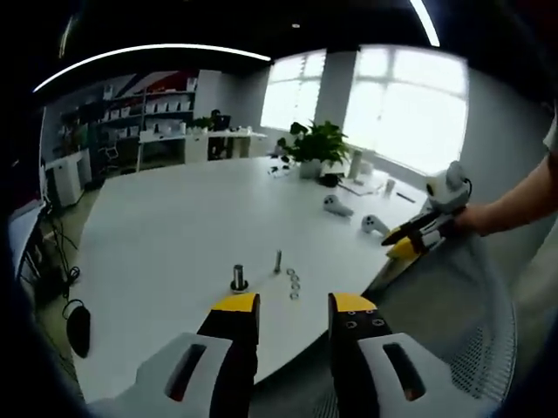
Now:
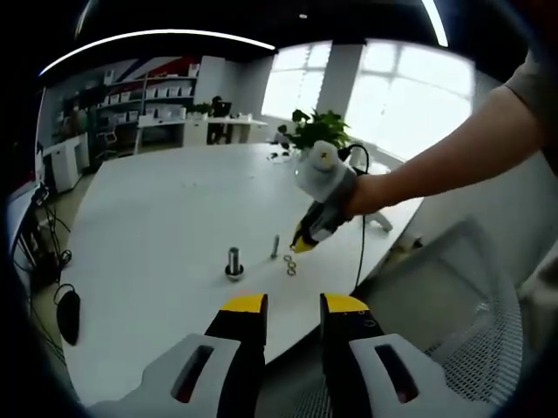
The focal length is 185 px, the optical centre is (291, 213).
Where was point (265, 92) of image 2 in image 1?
[263, 104]
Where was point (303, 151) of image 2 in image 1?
[303, 164]
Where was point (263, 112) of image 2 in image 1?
[262, 124]
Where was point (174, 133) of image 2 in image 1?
[176, 148]
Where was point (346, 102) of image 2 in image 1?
[344, 110]
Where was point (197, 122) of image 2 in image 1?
[197, 136]
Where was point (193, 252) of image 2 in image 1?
[200, 269]
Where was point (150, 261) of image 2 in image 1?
[158, 278]
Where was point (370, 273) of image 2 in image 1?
[372, 282]
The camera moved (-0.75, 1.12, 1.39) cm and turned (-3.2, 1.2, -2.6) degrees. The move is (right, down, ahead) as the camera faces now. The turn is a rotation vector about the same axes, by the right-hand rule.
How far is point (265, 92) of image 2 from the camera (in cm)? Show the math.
Same point in image 1: (263, 104)
Lens distortion: too large to triangulate
Depth by eye: about 384.6 cm
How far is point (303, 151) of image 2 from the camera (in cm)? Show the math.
Same point in image 1: (303, 164)
Lens distortion: small
Corrected for the turn = (303, 164) rotated by (3.2, -1.2, 2.6) degrees = (302, 153)
Disparity in y = 153 - 151 = 2 px, too small to triangulate
Depth by eye: about 108.5 cm
